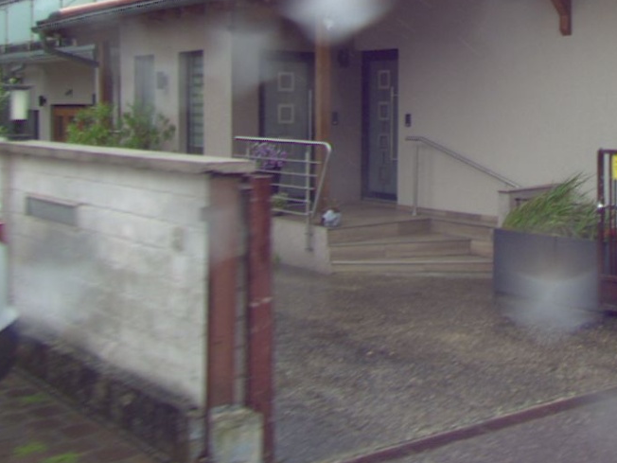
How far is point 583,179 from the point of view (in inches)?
366

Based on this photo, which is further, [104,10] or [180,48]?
[104,10]

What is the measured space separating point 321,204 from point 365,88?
5.28 ft

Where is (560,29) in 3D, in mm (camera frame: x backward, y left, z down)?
(-9478, -2635, -2024)

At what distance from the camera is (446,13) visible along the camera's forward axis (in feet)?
35.8

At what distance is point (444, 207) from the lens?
11.2m

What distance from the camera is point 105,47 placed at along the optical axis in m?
16.3

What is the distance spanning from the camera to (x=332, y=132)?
12.4m

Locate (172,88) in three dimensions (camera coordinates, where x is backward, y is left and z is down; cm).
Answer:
(-1286, 179, -186)

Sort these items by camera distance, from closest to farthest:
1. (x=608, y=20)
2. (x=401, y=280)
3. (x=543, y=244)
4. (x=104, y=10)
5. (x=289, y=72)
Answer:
(x=543, y=244)
(x=608, y=20)
(x=401, y=280)
(x=289, y=72)
(x=104, y=10)

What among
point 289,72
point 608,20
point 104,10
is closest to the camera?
point 608,20

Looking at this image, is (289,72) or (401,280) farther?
(289,72)

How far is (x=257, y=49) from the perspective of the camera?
11.7 metres

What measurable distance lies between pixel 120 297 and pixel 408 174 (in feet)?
13.8

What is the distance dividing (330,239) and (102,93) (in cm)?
655

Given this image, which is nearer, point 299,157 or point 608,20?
point 608,20

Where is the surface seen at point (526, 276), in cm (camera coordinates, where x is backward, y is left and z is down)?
(-850, -200, 40)

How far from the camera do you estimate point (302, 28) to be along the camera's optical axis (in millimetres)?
11971

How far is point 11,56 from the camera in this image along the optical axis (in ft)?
66.1

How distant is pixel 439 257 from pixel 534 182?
1.30 metres

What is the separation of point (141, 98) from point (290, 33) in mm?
3034

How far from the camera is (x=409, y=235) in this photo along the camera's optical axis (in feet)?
35.6

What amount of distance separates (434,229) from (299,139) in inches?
91.5
